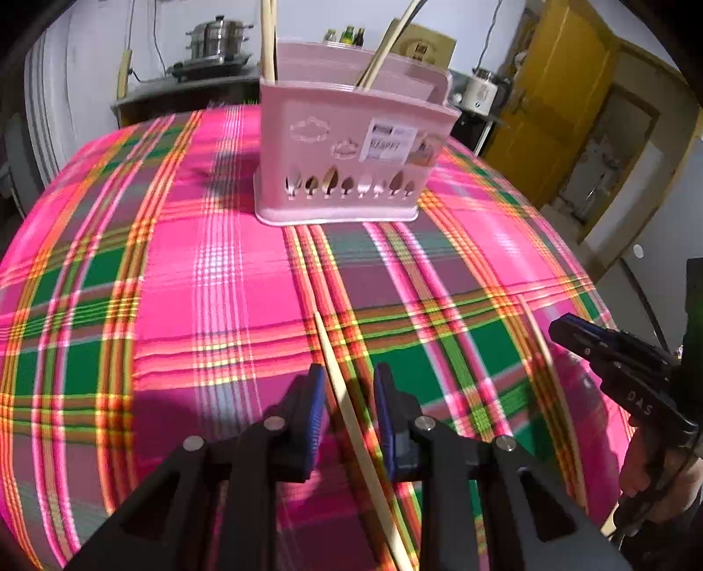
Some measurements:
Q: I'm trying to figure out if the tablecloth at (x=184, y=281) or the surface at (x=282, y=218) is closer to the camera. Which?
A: the tablecloth at (x=184, y=281)
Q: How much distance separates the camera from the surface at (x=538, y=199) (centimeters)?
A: 155.4 centimeters
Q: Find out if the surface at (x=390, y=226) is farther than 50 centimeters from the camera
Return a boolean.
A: false
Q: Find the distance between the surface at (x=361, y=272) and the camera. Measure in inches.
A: 7.2 inches
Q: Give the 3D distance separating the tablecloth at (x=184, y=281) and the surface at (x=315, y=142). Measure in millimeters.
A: 122 millimeters
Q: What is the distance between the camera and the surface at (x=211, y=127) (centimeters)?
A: 30.0 centimeters
